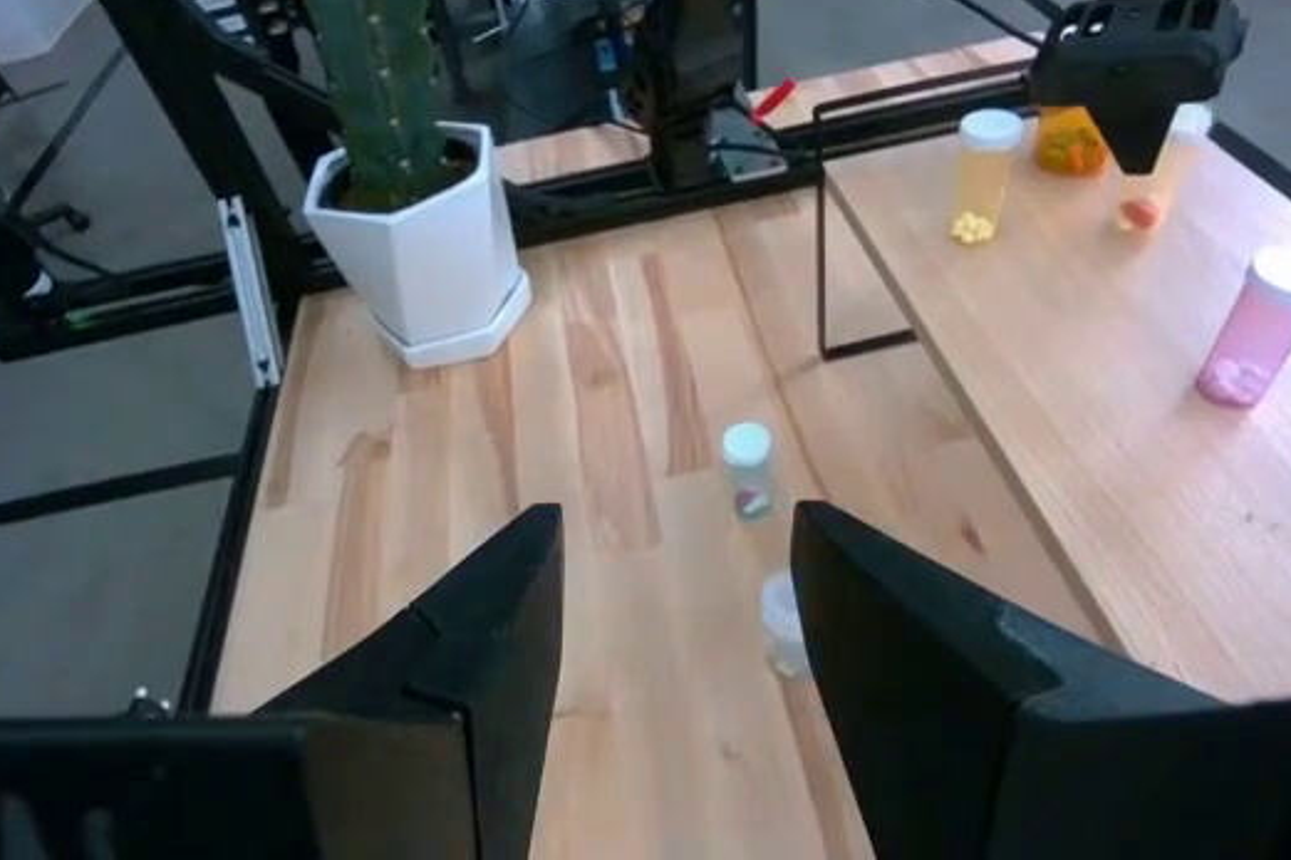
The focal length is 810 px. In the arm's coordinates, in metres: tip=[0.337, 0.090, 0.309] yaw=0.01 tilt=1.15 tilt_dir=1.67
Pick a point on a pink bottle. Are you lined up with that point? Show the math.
Pink bottle: pixel (1287, 288)
Where the gripper would land if it went straight down: below the image
Gap right in the image ≈ 0.195 m
Gap up in the image ≈ 0.156 m
Image right, in the arm's axes = (cos(yaw), sin(yaw)) = (cos(0.01), sin(0.01)) = (1.000, 0.010)
Image up, in the arm's axes = (-sin(yaw), cos(yaw)) = (-0.010, 1.000)
Move = gap right × image right + gap up × image up = 0.195 × (1.000, 0.010) + 0.156 × (-0.010, 1.000) = (0.193, 0.158) m
Goal = tip + move = (0.337, 0.090) + (0.193, 0.158) = (0.530, 0.248) m
Distance to move = √(0.193² + 0.158²) = 0.249 m
Lined up (within 0.02 m)? 0.249 ≥ 0.02, so no
